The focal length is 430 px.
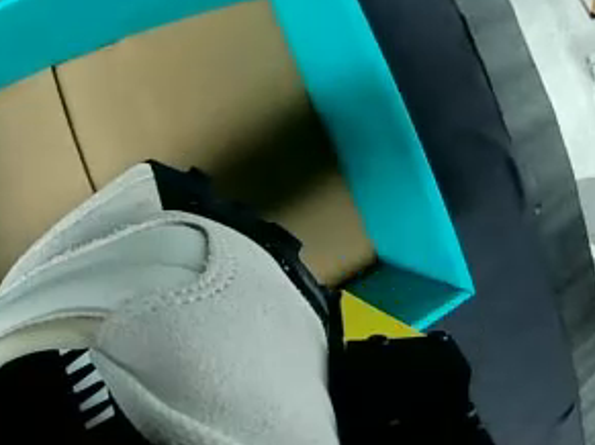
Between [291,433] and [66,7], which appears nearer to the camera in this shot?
[291,433]

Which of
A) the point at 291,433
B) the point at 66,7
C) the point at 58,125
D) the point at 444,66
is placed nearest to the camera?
the point at 291,433

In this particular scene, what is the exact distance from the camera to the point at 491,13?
436mm

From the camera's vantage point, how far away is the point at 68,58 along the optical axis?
31.3 cm

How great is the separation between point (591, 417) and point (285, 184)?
0.656m

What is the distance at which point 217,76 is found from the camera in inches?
13.96

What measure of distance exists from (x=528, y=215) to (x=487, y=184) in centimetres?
7.8

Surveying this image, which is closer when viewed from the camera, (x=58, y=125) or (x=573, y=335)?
(x=58, y=125)

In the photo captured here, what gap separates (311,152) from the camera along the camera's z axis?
1.258ft

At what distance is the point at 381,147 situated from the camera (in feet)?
0.988

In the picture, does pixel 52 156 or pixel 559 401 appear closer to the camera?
pixel 52 156

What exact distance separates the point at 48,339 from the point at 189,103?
1.009 feet

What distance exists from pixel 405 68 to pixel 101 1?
0.300 m

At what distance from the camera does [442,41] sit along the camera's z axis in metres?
0.419

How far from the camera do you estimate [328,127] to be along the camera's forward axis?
14.74 inches

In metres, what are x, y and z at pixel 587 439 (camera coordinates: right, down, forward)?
(0.488, 0.415, 0.558)

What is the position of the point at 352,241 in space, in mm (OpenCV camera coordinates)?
(51, 19, 400)

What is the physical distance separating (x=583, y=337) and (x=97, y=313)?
658mm

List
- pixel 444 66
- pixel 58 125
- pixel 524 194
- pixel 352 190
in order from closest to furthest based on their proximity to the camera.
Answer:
pixel 58 125
pixel 352 190
pixel 444 66
pixel 524 194

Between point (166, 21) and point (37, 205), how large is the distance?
19.7 centimetres

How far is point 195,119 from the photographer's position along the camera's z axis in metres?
0.353

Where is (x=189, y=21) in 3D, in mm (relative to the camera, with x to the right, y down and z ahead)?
(-99, -175, 342)

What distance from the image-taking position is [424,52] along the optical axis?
0.414 meters
